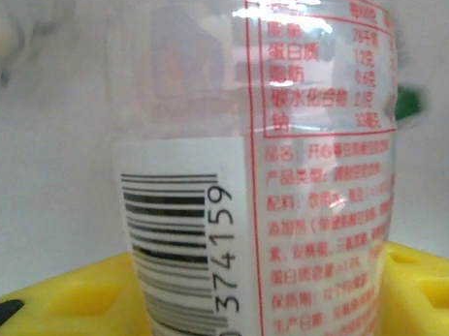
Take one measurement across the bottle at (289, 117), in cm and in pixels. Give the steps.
Real size ≈ 5.1 cm
Edges: (116, 117), (394, 117)
Size in pixels = 394 − 116 = 278 px
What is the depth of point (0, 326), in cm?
5.7
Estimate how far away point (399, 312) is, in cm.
6.4
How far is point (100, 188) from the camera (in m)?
0.177
